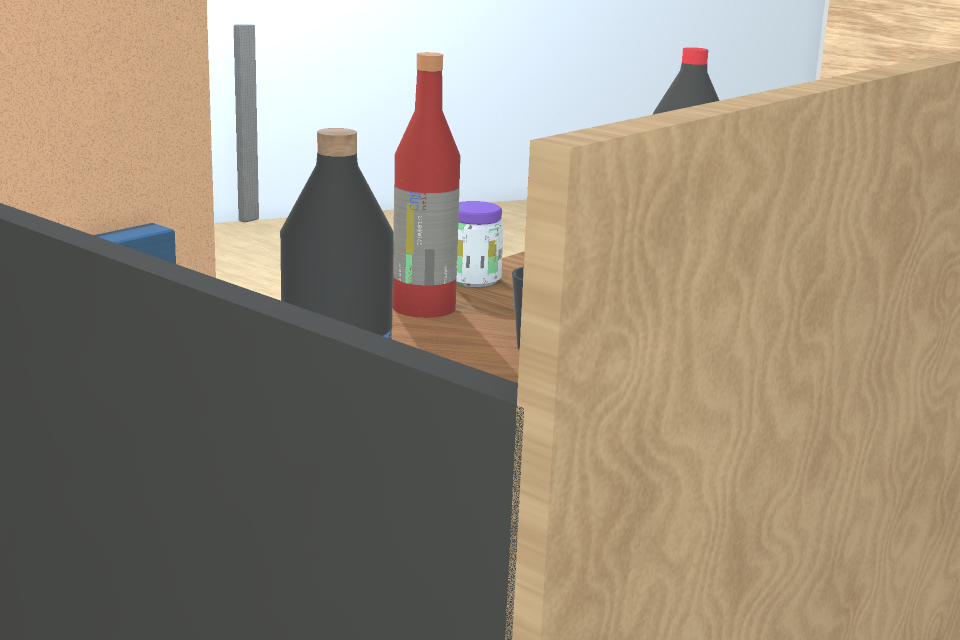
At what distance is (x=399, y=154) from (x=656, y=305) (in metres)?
0.922

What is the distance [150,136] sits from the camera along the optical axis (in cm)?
293.6

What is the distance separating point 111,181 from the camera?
9.466 ft

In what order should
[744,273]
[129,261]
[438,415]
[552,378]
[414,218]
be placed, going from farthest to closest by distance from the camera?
[414,218], [129,261], [744,273], [438,415], [552,378]

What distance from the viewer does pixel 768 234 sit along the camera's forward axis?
0.650 meters

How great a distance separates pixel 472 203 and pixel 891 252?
3.000 feet

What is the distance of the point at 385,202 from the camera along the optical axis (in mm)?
4418

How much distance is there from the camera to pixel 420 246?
1.485 meters

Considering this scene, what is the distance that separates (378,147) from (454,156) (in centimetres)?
291.8

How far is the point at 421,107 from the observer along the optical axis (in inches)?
57.32

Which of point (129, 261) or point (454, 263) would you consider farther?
point (454, 263)

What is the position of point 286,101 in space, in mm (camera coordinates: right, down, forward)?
(-625, -705, 4161)

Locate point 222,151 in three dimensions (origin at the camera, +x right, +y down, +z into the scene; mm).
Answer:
(-824, -539, 4127)

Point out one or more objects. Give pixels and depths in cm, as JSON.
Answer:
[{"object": "bottle", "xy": [426, 203], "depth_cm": 146.8}]

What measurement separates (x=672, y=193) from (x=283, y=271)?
0.489 m

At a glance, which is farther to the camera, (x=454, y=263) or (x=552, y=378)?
(x=454, y=263)

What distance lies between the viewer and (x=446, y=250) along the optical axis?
149.7 cm

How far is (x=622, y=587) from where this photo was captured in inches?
24.50
